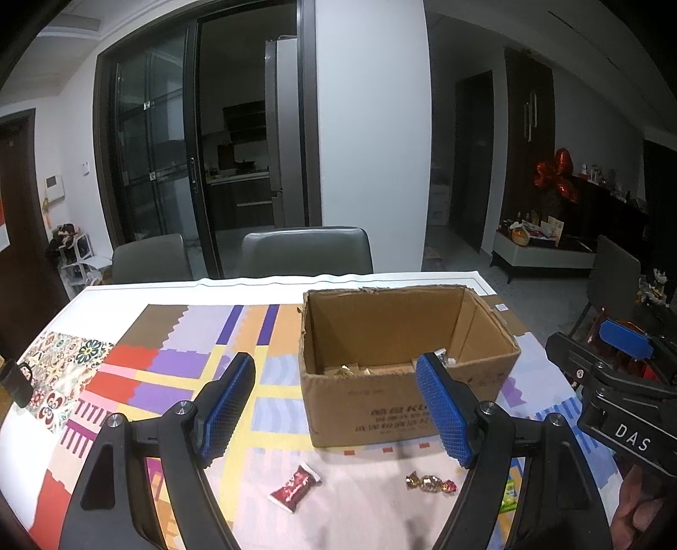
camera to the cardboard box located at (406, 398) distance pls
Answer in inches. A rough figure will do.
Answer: 9in
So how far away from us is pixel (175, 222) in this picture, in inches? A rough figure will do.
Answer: 58in
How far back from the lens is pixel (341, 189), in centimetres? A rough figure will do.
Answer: 130cm
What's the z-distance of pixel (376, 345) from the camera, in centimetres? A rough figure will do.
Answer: 39cm
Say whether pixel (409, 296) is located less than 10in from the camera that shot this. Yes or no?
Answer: no
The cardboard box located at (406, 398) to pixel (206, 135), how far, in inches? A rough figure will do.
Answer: 156in
